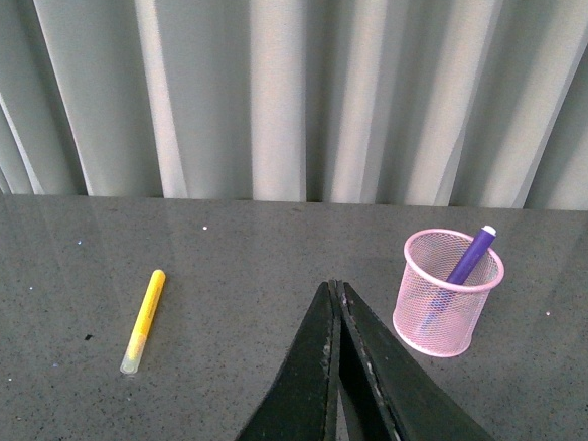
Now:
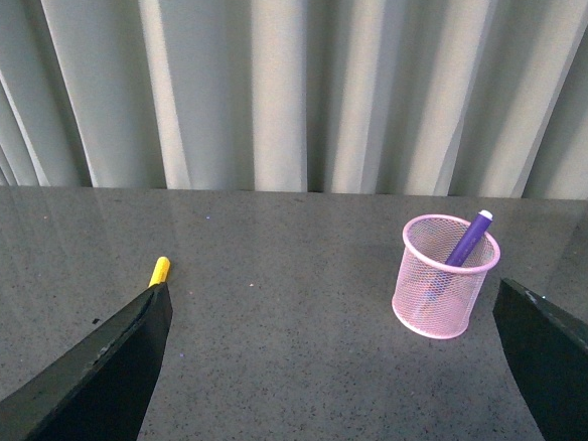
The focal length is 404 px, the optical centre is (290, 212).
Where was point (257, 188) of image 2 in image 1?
[255, 198]
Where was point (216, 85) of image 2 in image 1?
[214, 93]
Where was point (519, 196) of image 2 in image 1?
[520, 207]
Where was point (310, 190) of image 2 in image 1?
[309, 200]
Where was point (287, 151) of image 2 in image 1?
[286, 160]
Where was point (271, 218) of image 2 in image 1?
[269, 229]
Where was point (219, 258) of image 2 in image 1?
[216, 270]
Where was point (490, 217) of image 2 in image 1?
[494, 233]
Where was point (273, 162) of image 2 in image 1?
[271, 171]
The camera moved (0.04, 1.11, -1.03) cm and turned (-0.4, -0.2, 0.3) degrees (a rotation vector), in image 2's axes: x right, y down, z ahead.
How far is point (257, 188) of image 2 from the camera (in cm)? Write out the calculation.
Match in image 1: (255, 198)
Lens distortion: small
Without the rotation = (255, 198) rotated by (0.4, 0.2, -0.3) degrees = (256, 195)
Parallax in y = 195 - 188 = 7 px, too small to triangulate
Estimated depth ≈ 68.7 cm
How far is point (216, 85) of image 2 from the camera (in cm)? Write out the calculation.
Match in image 1: (214, 93)
Lens distortion: small
Without the rotation = (214, 93) rotated by (0.4, 0.2, -0.3) degrees = (215, 90)
Parallax in y = 90 - 85 = 5 px, too small to triangulate
Estimated depth ≈ 58.9 cm
